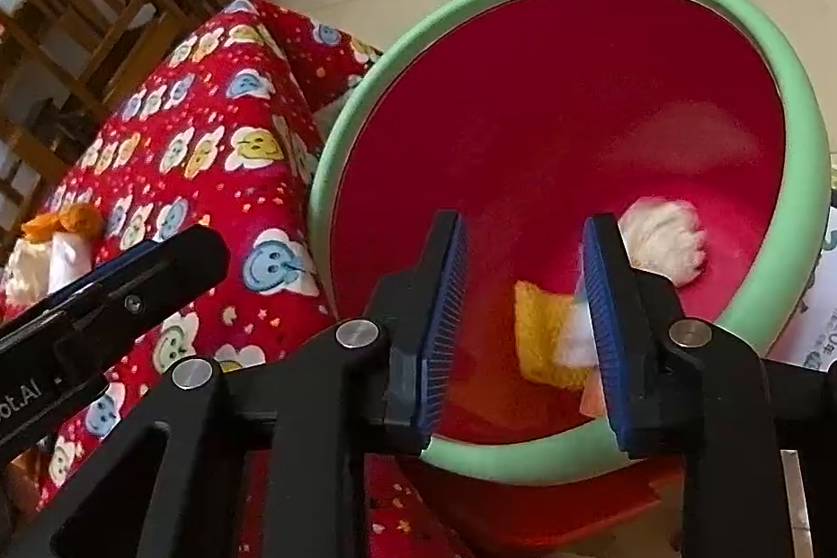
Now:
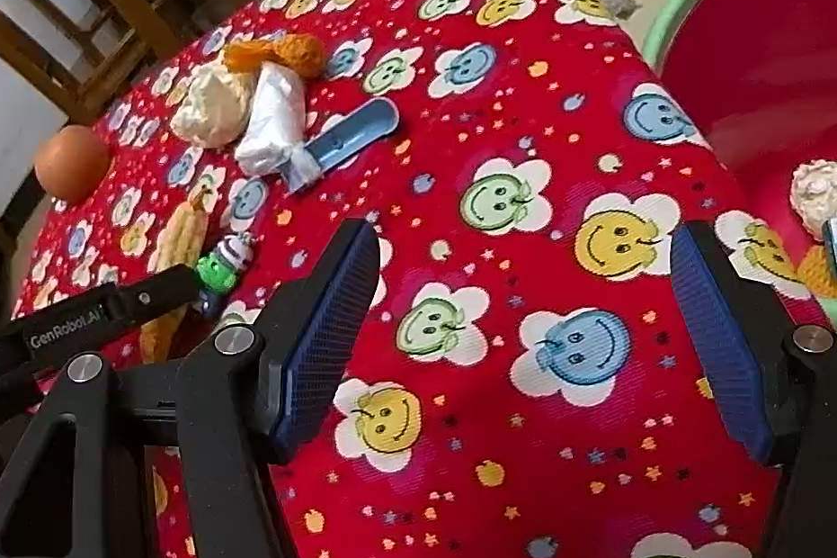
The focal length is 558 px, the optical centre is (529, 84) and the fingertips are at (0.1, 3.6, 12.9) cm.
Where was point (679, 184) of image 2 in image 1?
[268, 335]
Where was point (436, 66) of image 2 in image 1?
[156, 222]
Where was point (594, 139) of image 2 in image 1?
[223, 292]
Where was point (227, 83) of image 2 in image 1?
[36, 253]
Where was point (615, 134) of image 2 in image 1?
[236, 286]
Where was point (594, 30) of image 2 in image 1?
[246, 175]
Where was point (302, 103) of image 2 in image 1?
[87, 263]
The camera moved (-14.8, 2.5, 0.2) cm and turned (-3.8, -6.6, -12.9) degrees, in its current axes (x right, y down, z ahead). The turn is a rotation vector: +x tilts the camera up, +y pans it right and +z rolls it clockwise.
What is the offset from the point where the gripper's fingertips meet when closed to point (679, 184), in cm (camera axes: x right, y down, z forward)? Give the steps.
Same point in image 1: (268, 335)
Lens distortion: too large to triangulate
Depth ≈ 19.2 cm
Right of the camera ≈ 5.3 cm
Down from the camera ≈ 3.6 cm
From the fingertips = (right, down, depth) - fingertips = (5.3, 3.6, 19.2) - (0.1, 3.6, 12.9) = (5.2, 0.0, 6.3) cm
Would the fingertips close on that exact spot? no
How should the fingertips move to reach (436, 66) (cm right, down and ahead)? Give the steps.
Same point in image 1: (156, 222)
Lens distortion: too large to triangulate
Depth ≈ 29.2 cm
Right of the camera = (x - centre x) * depth / focal length = (436 - 529) * 29.2 / 558 = -4.9 cm
Down from the camera = (y - centre y) * depth / focal length = (66 - 84) * 29.2 / 558 = -0.9 cm
From the fingertips = (right, down, depth) - fingertips = (-4.9, -0.9, 29.2) - (0.1, 3.6, 12.9) = (-5.0, -4.5, 16.3) cm
Would the fingertips close on that exact spot? no
